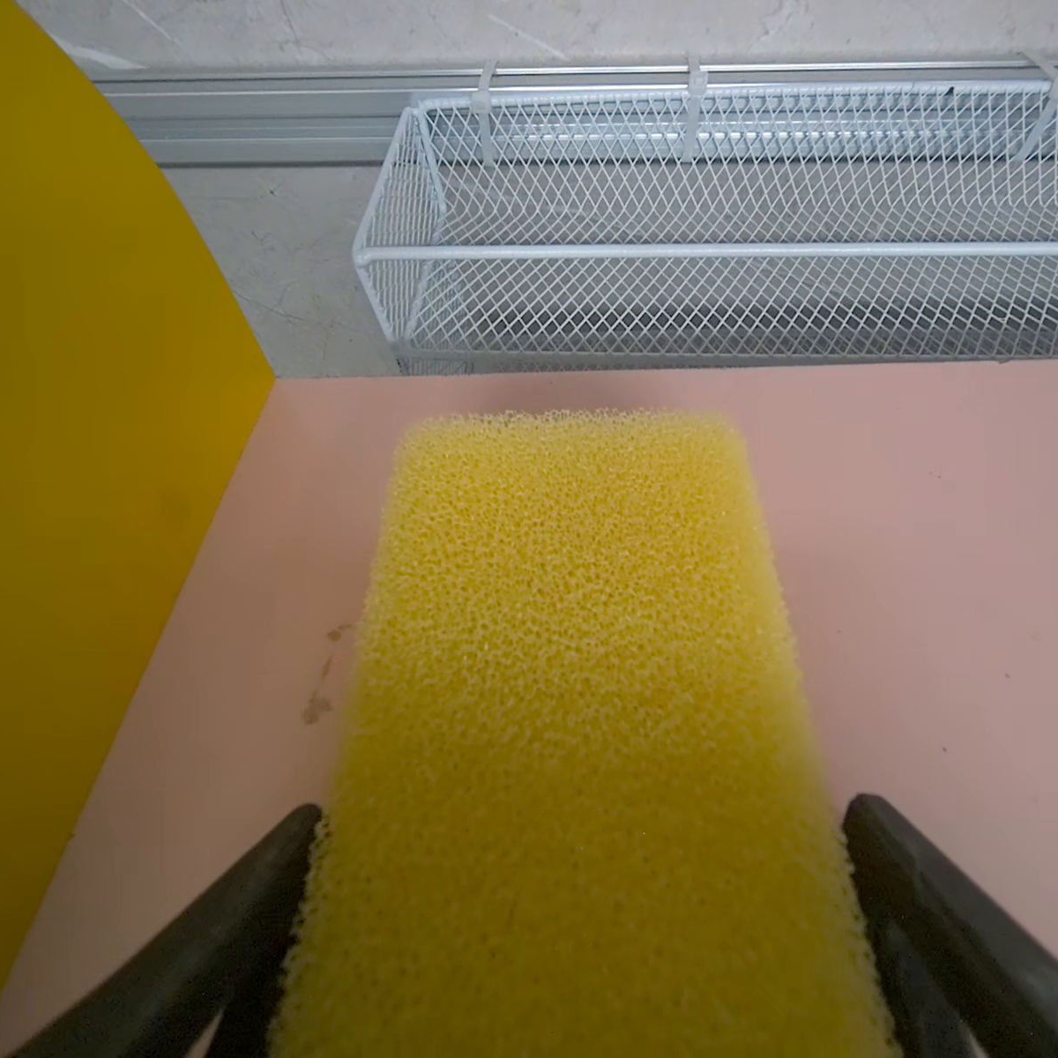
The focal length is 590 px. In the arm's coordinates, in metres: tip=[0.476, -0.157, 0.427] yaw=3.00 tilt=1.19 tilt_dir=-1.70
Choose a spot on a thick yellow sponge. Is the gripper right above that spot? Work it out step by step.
Thick yellow sponge: at (580, 883)
Spot straight below the gripper: (581, 844)
Gap right in the image ≈ 0.001 m
Gap up in the image ≈ -0.008 m
Image right, in the arm's axes = (cos(yaw), sin(yaw)) = (cos(3.00), sin(3.00)) = (-0.990, 0.141)
Image up, in the arm's axes = (-sin(yaw), cos(yaw)) = (-0.141, -0.990)
Move = gap right × image right + gap up × image up = 0.001 × (-0.990, 0.141) + (-0.008) × (-0.141, -0.990) = (0.000, 0.008) m
New position = tip + move = (0.476, -0.157) + (0.000, 0.008) = (0.476, -0.149) m
Distance to move = √(0.000² + 0.008²) = 0.008 m
Lined up (within 0.02 m)? 0.008 < 0.02, so yes
